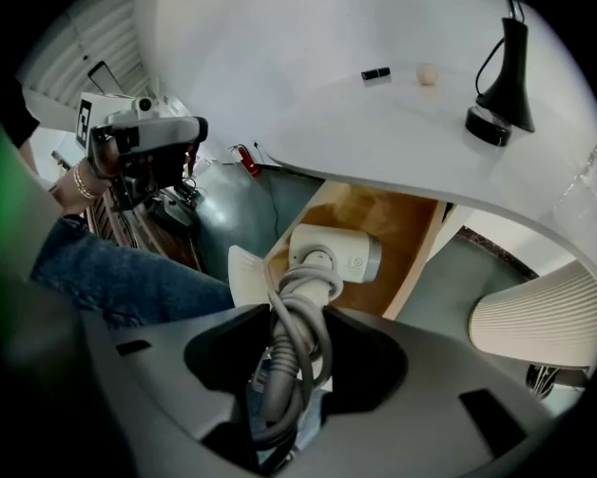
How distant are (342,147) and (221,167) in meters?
3.509

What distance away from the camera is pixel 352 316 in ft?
0.242

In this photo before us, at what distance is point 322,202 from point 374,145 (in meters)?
0.189

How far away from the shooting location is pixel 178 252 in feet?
4.115

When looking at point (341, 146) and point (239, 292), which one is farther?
point (239, 292)

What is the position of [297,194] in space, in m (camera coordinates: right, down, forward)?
(-0.015, -0.451, 1.418)

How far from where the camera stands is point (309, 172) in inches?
5.14

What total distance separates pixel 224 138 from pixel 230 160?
0.854 metres

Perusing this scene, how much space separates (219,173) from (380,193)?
3.301m

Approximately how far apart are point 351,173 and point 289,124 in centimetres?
21.0

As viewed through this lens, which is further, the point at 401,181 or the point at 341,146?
the point at 341,146

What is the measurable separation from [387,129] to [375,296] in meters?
0.270

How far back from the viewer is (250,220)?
1541 mm

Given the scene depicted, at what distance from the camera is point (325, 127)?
162mm

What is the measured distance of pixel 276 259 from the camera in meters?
0.272

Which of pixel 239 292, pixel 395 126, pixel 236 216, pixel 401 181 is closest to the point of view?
pixel 401 181

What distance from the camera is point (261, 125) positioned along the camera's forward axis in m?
1.058

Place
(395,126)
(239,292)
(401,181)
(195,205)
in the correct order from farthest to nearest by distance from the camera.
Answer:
(195,205), (239,292), (395,126), (401,181)

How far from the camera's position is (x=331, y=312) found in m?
0.085

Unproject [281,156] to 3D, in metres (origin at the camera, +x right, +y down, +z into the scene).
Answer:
(-0.021, -0.104, 0.167)

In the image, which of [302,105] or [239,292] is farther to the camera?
[302,105]

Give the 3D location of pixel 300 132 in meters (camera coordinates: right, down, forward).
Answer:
(0.003, -0.157, 0.184)

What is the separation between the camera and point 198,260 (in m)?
1.434
